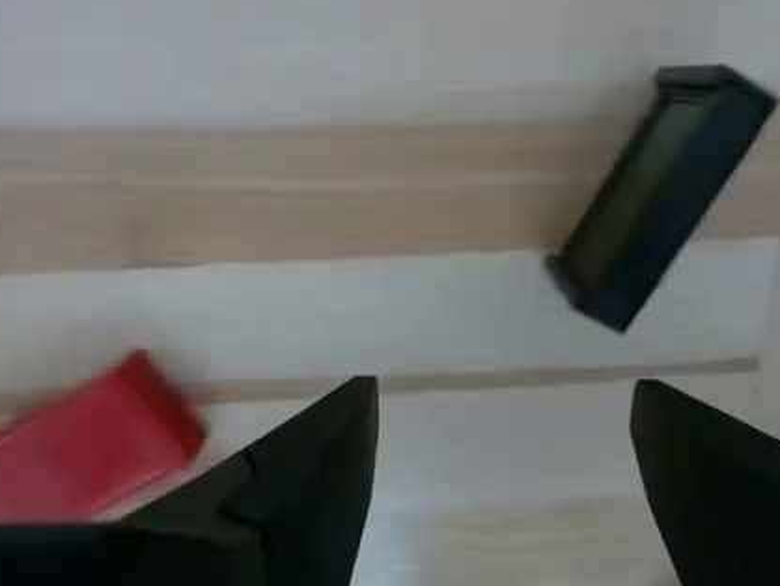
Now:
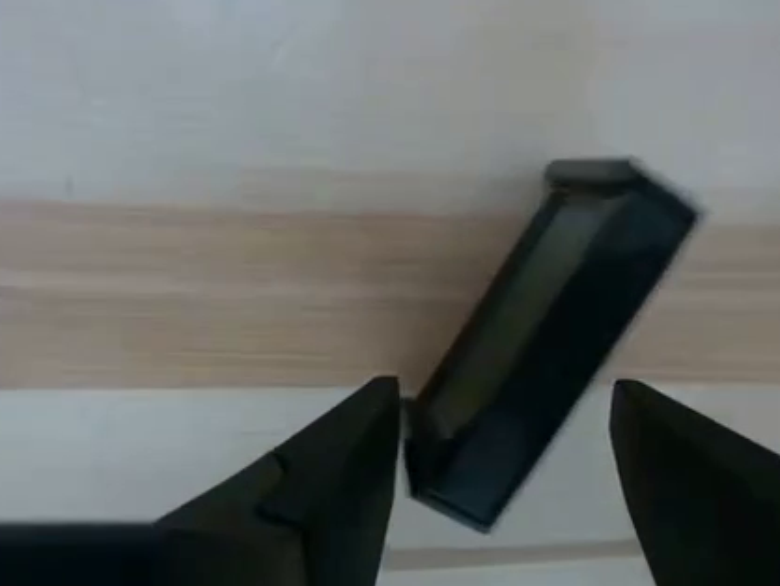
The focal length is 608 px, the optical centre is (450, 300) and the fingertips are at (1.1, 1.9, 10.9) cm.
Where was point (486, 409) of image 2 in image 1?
[615, 259]
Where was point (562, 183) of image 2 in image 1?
[669, 85]
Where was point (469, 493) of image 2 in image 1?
[608, 312]
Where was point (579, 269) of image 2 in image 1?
[681, 155]
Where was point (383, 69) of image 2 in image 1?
[530, 7]
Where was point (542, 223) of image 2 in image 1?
[653, 117]
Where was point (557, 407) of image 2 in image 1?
[664, 256]
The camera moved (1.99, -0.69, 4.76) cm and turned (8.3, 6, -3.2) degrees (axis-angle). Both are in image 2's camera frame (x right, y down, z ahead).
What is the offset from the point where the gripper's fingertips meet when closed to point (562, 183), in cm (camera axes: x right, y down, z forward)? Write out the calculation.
In image 1: (669, 85)
Lens distortion: small
Corrected for the turn = (669, 85) rotated by (-8.3, -6, 3.2) degrees = (601, 195)
Shift in x = 601 − 562 = 39 px
Pixels from centre = 601 − 450 = 151 px
Depth = (focal length × move right − pixels from centre × move ahead) / shift = (608 × 1.99 − 151 × 4.76) / 39 = (1209.92 − 718.76) / 39 = 491.16 / 39 = 12.6 cm
Right of the camera = (x − centre x) × depth / focal length = (562 − 450) × 12.6 / 608 = 2.3 cm
Down from the camera = (y − centre y) × depth / focal length = (183 − 300) × 12.6 / 608 = -2.4 cm
Offset = (right, down, depth) − fingertips = (2.3, -2.4, 12.6) − (1.1, 1.9, 10.9) = (1.2, -4.3, 1.7) cm
Between the fingers? no
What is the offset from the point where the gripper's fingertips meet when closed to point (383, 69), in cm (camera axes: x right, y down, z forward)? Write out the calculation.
In image 1: (530, 7)
Lens distortion: small
Corrected for the turn = (530, 7) rotated by (-8.3, -6, 3.2) degrees = (476, 114)
Shift in x = 476 − 383 = 93 px
Pixels from centre = 476 − 450 = 26 px
Depth = (focal length × move right − pixels from centre × move ahead) / shift = (608 × 1.99 − 26 × 4.76) / 93 = (1209.92 − 123.76) / 93 = 1086.16 / 93 = 11.7 cm
Right of the camera = (x − centre x) × depth / focal length = (383 − 450) × 11.7 / 608 = -1.3 cm
Down from the camera = (y − centre y) × depth / focal length = (69 − 300) × 11.7 / 608 = -4.4 cm
Offset = (right, down, depth) − fingertips = (-1.3, -4.4, 11.7) − (1.1, 1.9, 10.9) = (-2.4, -6.3, 0.8) cm
Between the fingers? no
